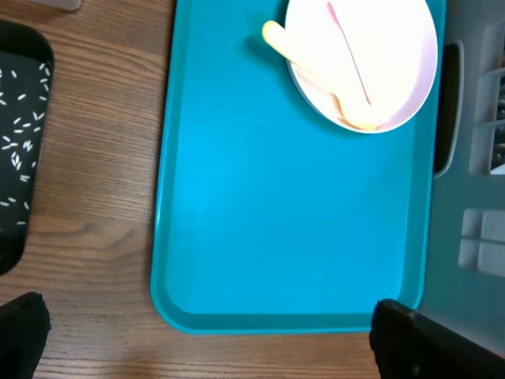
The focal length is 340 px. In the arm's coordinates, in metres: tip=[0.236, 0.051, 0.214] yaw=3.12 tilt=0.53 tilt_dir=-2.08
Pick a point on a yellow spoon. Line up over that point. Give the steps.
Yellow spoon: pixel (358, 111)
Where the gripper would land: (142, 229)
Offset right in the image ≈ 0.222 m
Offset up in the image ≈ 0.123 m
Image right, in the arm's axes = (cos(yaw), sin(yaw)) = (cos(3.12), sin(3.12)) = (-1.000, 0.022)
Image up, in the arm's axes = (-sin(yaw), cos(yaw)) = (-0.022, -1.000)
Move = offset right × image right + offset up × image up = 0.222 × (-1.000, 0.022) + 0.123 × (-0.022, -1.000) = (-0.225, -0.118) m
Target = tip + move = (0.236, 0.051) + (-0.225, -0.118) = (0.011, -0.067) m
Length of the move = √((-0.225)² + (-0.118)²) = 0.254 m
Lined up before moving (within 0.02 m)? 0.254 ≥ 0.02, so no
